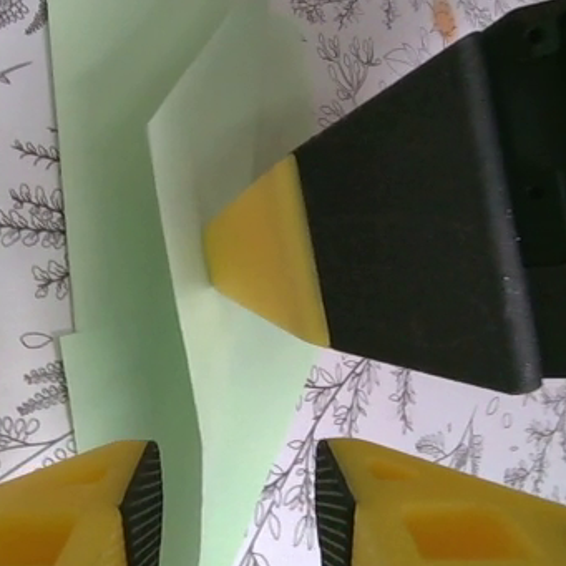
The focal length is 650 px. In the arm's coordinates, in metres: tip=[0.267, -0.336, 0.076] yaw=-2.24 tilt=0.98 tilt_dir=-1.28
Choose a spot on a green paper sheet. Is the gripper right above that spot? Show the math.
Green paper sheet: at (133, 30)
Where the gripper would land: (54, 456)
Offset right in the picture ≈ 0.014 m
Offset up in the picture ≈ 0.109 m
Picture right, in the arm's axes = (cos(yaw), sin(yaw)) = (cos(-2.24), sin(-2.24)) = (-0.620, -0.784)
Picture up, in the arm's axes = (-sin(yaw), cos(yaw)) = (0.784, -0.620)
Move = offset right * picture right + offset up * picture up = 0.014 * (-0.620, -0.784) + 0.109 * (0.784, -0.620) = (0.077, -0.079) m
New position = tip + move = (0.267, -0.336) + (0.077, -0.079) = (0.344, -0.415) m
Distance to move = sqrt(0.077^2 + (-0.079)^2) = 0.110 m
Lined up (within 0.02 m)? 0.110 >= 0.02, so no
